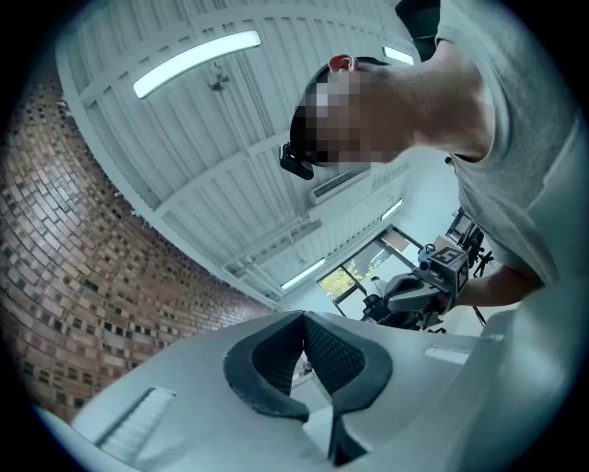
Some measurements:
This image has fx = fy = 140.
What distance is the slatted white ceiling @ column 184, row 137 from the camera at, in cm? Format: JSON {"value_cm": 108}
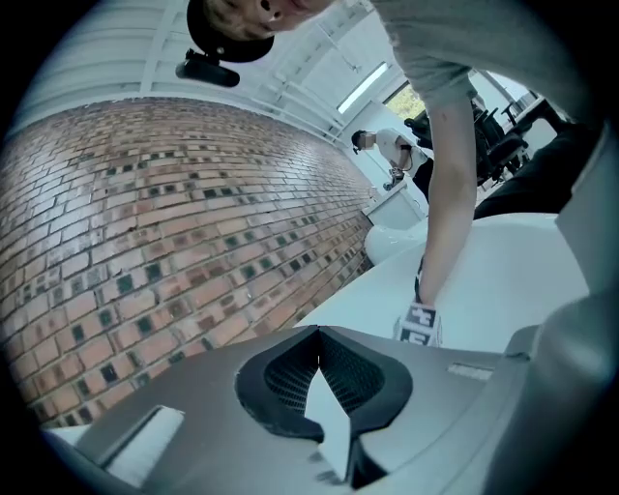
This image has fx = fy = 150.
What distance is pixel column 284, row 249 from the camera at, in cm? Format: JSON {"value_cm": 60}
